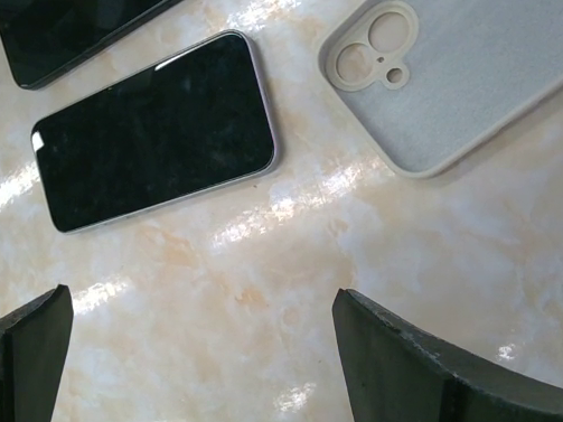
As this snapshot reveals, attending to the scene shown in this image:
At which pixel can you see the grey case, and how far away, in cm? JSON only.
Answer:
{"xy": [503, 62], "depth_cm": 20.4}

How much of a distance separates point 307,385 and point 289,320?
0.03m

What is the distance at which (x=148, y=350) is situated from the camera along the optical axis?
269mm

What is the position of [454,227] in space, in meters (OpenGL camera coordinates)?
(0.071, -0.007, -0.213)

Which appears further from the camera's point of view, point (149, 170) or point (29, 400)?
point (149, 170)

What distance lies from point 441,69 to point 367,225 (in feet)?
0.23

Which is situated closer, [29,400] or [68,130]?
[29,400]

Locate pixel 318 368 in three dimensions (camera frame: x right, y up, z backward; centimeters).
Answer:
(1.7, -7.7, -23.6)

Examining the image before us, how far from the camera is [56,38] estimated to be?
26.7cm

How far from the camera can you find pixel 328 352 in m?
0.23

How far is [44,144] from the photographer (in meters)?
0.27

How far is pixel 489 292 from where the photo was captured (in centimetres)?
21.0

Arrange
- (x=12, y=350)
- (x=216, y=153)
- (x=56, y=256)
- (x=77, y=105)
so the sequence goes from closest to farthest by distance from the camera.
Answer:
1. (x=12, y=350)
2. (x=216, y=153)
3. (x=77, y=105)
4. (x=56, y=256)

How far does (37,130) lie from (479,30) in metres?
0.23

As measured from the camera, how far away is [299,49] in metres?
0.23

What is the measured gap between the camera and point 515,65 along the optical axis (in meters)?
0.20

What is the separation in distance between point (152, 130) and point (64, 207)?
75 mm

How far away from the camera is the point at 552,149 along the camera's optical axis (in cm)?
20.0
